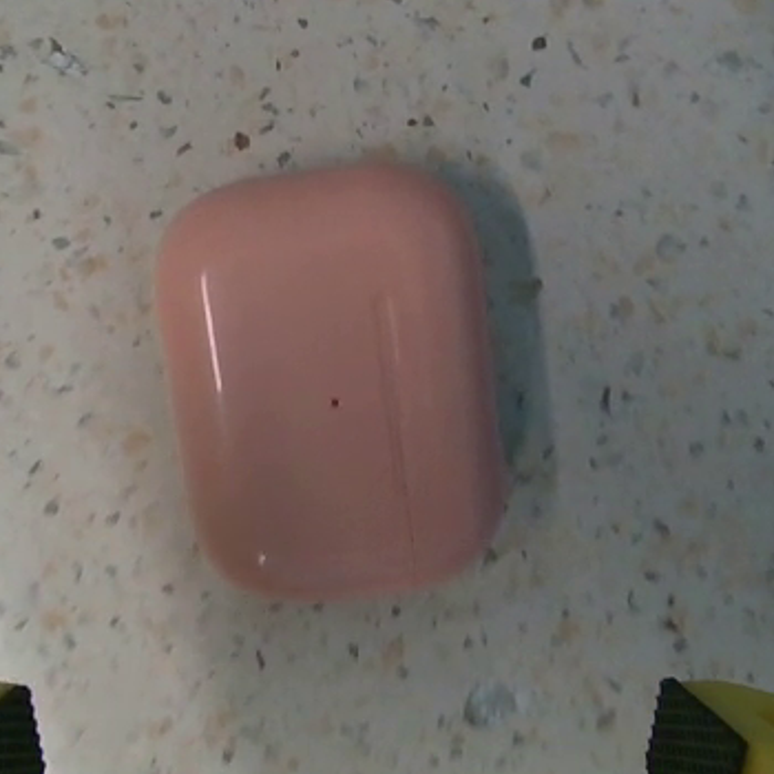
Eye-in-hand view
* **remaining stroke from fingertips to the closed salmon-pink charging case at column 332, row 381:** 3.4 centimetres
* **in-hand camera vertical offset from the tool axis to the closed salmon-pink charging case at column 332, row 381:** Up 2.5 centimetres
